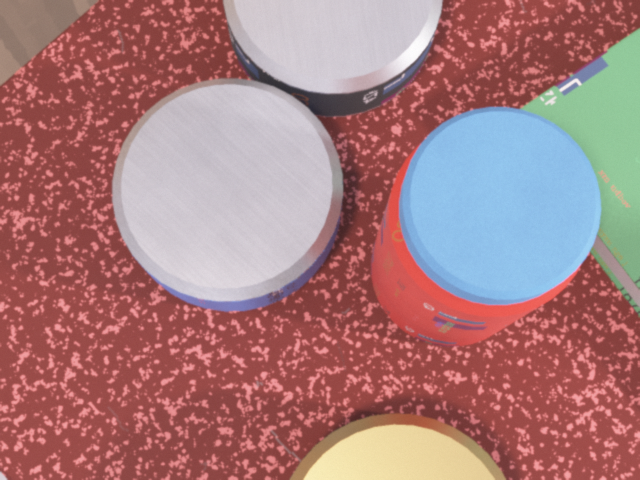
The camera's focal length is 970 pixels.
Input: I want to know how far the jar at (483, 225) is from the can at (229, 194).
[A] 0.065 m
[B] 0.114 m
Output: [B]
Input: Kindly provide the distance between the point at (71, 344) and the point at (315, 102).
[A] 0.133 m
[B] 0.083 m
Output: [A]
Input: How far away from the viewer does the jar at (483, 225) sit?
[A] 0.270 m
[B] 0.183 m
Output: [A]
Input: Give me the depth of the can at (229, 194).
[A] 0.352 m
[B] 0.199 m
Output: [A]
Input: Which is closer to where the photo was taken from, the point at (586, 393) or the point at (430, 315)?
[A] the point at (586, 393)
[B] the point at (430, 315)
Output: [B]
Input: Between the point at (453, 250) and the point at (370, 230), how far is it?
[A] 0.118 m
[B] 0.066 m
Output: [A]
